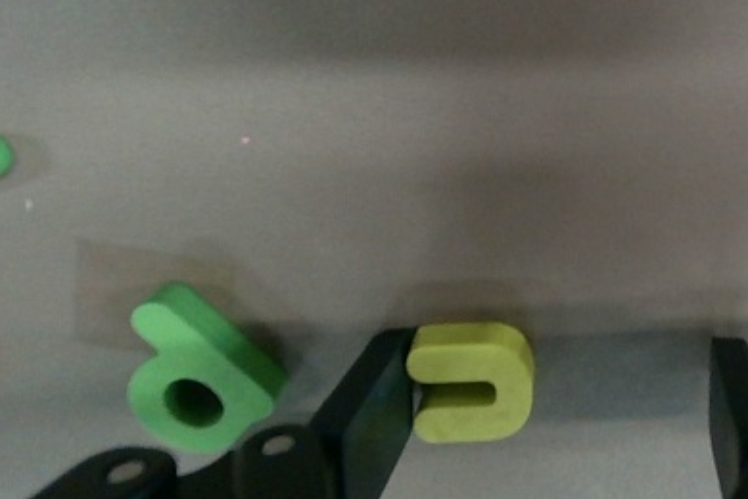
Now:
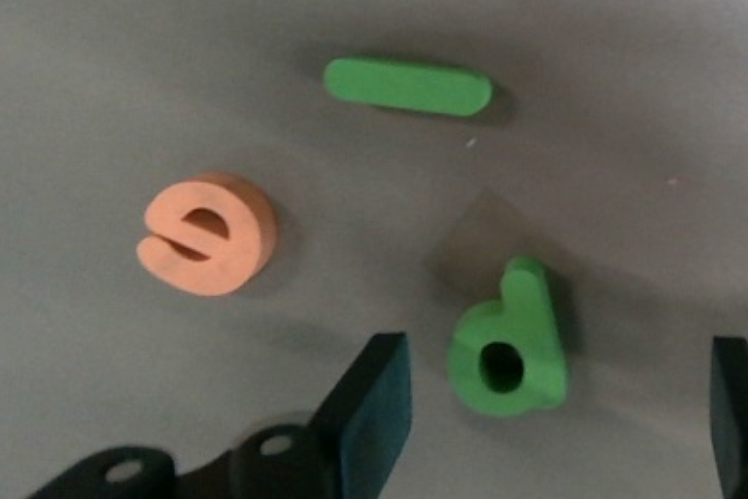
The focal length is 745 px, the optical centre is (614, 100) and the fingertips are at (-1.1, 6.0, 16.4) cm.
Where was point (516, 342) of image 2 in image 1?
[197, 376]
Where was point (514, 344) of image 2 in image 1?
[197, 378]
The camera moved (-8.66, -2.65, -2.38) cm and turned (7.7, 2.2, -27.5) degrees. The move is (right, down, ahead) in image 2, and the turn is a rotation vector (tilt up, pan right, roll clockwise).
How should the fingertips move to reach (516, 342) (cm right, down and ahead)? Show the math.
Match in image 1: (197, 376)
Lens distortion: small
Without the rotation = (197, 376) rotated by (-7.7, -2.2, 27.5) degrees = (30, 248)
Shift in x = 30 - 516 = -486 px
Pixels from centre = 30 - 614 = -584 px
Depth = (focal length * move right - pixels from centre * move ahead) / shift = (745 * (-8.66) - (-584) * (-2.38)) / (-486) = (-6451.7 - 1389.92) / (-486) = -7841.62 / (-486) = 16.1 cm
Right of the camera = (x - centre x) * depth / focal length = (516 - 614) * 16.1 / 745 = -2.1 cm
Down from the camera = (y - centre y) * depth / focal length = (342 - 100) * 16.1 / 745 = 5.2 cm
Offset = (right, down, depth) - fingertips = (-2.1, 5.2, 16.1) - (-1.1, 6.0, 16.4) = (-1.0, -0.8, -0.3) cm
Would closing now pinch that exact spot? yes
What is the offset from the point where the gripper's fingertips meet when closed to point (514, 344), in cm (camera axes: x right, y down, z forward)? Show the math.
Match in image 1: (197, 378)
Lens distortion: small
Without the rotation = (197, 378) rotated by (-7.7, -2.2, 27.5) degrees = (29, 250)
Shift in x = 29 - 514 = -485 px
Pixels from centre = 29 - 614 = -585 px
Depth = (focal length * move right - pixels from centre * move ahead) / shift = (745 * (-8.66) - (-585) * (-2.38)) / (-485) = (-6451.7 - 1392.3) / (-485) = -7844 / (-485) = 16.2 cm
Right of the camera = (x - centre x) * depth / focal length = (514 - 614) * 16.2 / 745 = -2.2 cm
Down from the camera = (y - centre y) * depth / focal length = (344 - 100) * 16.2 / 745 = 5.3 cm
Offset = (right, down, depth) - fingertips = (-2.2, 5.3, 16.2) - (-1.1, 6.0, 16.4) = (-1.1, -0.7, -0.2) cm
Would closing now pinch that exact spot? yes
